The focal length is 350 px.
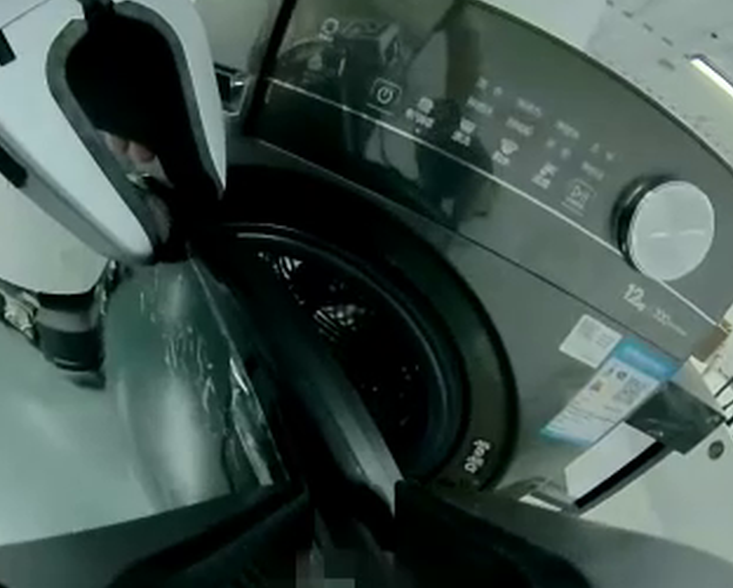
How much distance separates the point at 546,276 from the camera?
26.0 cm

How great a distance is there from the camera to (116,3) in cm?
9.5

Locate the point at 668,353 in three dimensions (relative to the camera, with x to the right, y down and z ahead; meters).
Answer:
(0.277, 0.053, 0.270)

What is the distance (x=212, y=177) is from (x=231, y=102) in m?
0.10

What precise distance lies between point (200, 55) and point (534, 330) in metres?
0.29

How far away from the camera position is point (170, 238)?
0.13 m

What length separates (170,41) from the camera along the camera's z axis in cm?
11.8

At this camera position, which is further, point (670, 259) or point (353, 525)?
point (670, 259)

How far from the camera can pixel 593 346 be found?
0.916 ft

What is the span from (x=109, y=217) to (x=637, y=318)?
356 millimetres

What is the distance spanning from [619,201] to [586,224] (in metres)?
0.03

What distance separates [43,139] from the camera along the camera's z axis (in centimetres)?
8.2

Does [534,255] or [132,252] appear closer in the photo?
[132,252]

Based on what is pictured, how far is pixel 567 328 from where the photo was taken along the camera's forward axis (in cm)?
27.5

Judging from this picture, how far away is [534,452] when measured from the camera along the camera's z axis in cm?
35.9

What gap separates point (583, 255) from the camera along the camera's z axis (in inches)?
9.71

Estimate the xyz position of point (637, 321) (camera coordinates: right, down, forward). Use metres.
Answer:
(0.229, 0.022, 0.261)

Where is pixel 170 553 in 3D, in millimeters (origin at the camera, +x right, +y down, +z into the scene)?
(-37, 50, 53)

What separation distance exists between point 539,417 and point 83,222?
0.38 meters

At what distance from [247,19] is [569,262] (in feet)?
0.93
